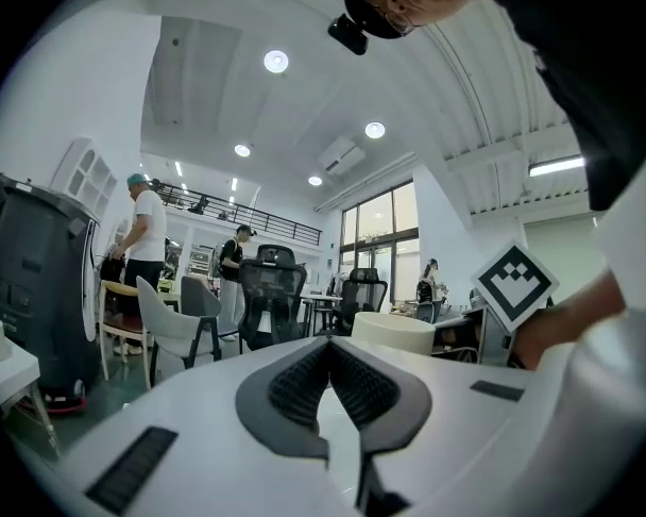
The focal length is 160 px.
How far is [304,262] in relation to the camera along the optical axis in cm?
697.5

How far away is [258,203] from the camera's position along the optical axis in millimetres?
5740

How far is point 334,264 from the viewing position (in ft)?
19.52

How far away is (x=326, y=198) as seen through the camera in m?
6.75

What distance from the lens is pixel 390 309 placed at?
4018 millimetres

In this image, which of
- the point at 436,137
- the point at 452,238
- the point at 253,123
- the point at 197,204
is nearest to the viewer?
the point at 436,137

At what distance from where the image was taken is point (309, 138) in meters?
4.38

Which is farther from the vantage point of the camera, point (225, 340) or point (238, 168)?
point (238, 168)

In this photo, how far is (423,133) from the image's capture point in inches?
46.98

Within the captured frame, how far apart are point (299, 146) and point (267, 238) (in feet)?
11.04

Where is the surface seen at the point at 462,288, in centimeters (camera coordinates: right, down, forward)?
(273.3, 60.5, 253.3)

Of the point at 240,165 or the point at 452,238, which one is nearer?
the point at 452,238

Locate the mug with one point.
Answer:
[393,332]

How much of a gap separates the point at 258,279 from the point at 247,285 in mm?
112

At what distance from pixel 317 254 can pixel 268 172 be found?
3.80m

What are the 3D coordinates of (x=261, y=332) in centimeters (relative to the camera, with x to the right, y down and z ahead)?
(-44.8, 54.3, 108.3)

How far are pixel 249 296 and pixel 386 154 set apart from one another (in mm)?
5316

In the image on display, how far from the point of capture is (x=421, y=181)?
11.952 feet
